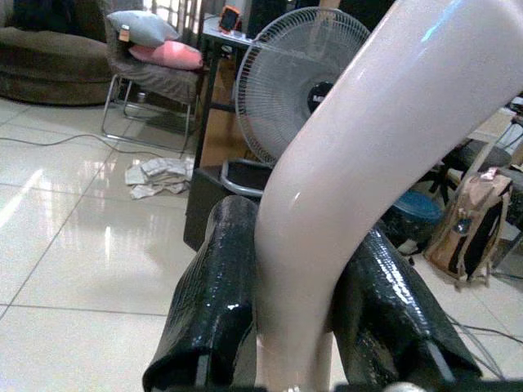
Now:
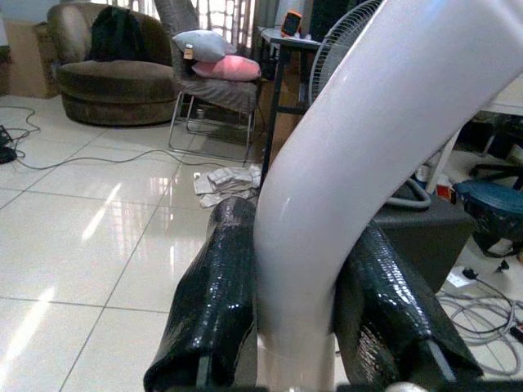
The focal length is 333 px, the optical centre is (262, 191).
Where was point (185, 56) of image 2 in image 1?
[120, 37]
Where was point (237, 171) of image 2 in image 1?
[171, 163]
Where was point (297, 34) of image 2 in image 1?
[232, 31]
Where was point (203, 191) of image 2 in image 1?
[134, 182]
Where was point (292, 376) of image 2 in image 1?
moved
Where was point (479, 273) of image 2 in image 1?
hidden
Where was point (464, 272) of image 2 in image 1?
hidden
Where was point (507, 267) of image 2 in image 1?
[412, 264]
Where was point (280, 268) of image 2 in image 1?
moved
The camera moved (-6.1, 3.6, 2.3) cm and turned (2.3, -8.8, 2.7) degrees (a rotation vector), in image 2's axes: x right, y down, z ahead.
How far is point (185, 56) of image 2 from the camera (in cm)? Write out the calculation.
Same point in image 1: (120, 37)
Lens distortion: small
Without the rotation = (120, 37) rotated by (-2.3, 8.8, -2.7) degrees = (173, 66)
Disparity in x = 173 - 185 = -12 px
Pixels from centre = 173 - 262 = -89 px
Depth = (focal length × move right - pixels from centre × move ahead) / disparity = (333 × (-6.1) - (-89) × 2.3) / (-12) = (-2031.3 - (-204.7)) / (-12) = -1826.6 / (-12) = 152.2 cm
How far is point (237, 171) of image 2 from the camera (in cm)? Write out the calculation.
Same point in image 1: (171, 163)
Lens distortion: small
Without the rotation = (171, 163) rotated by (-2.3, 8.8, -2.7) degrees = (223, 180)
Disparity in x = 223 - 237 = -14 px
Pixels from centre = 223 - 262 = -39 px
Depth = (focal length × move right - pixels from centre × move ahead) / disparity = (333 × (-6.1) - (-39) × 2.3) / (-14) = (-2031.3 - (-89.7)) / (-14) = -1941.6 / (-14) = 138.7 cm
